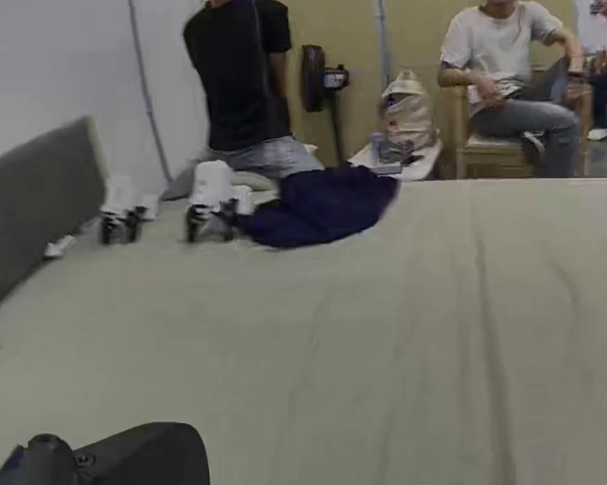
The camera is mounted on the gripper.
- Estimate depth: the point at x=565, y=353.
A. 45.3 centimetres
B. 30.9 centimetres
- A.
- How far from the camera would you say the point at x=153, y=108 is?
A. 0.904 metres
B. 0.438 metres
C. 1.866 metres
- C.
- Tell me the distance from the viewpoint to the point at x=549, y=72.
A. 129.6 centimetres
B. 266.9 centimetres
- A.
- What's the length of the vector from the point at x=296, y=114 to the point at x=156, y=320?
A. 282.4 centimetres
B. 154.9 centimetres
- B.
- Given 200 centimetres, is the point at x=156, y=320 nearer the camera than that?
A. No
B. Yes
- B.
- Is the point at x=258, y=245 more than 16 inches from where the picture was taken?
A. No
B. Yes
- B.
